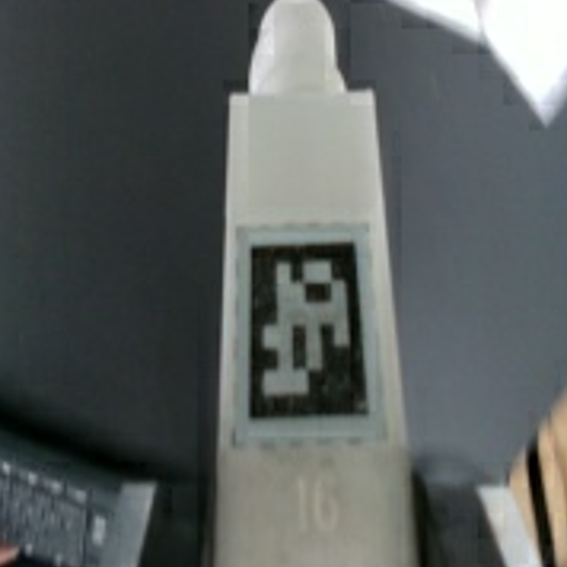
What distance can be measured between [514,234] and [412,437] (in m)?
0.15

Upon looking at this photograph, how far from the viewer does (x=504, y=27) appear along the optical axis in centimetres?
15.9

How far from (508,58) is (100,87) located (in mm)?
219

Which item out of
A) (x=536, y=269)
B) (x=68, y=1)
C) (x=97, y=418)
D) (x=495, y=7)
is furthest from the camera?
(x=97, y=418)

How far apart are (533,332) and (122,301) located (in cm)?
30.1

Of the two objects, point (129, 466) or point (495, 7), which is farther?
point (129, 466)

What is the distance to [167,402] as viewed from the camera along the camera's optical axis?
0.42 m

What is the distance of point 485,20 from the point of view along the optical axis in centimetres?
15.9

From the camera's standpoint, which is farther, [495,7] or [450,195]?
[450,195]

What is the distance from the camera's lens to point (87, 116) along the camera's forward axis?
29.7cm

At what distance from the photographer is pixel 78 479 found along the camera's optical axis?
17.47 inches

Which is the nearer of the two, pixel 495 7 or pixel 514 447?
pixel 495 7

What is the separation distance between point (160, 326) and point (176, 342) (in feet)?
0.05

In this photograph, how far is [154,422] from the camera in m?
0.44

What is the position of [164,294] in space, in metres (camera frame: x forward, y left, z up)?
(0.364, 0.087, -0.005)

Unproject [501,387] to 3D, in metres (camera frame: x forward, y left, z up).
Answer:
(0.401, -0.172, -0.046)

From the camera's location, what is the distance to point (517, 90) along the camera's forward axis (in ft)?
0.92

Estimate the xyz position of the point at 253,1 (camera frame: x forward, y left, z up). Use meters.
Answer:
(0.260, 0.016, 0.083)

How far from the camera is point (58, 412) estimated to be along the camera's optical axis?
435 millimetres

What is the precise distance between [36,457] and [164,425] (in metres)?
0.11

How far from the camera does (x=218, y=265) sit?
34.9cm

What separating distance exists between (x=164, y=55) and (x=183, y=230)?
7.8cm

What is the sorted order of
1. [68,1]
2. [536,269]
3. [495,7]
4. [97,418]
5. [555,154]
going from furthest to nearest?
1. [97,418]
2. [536,269]
3. [555,154]
4. [68,1]
5. [495,7]
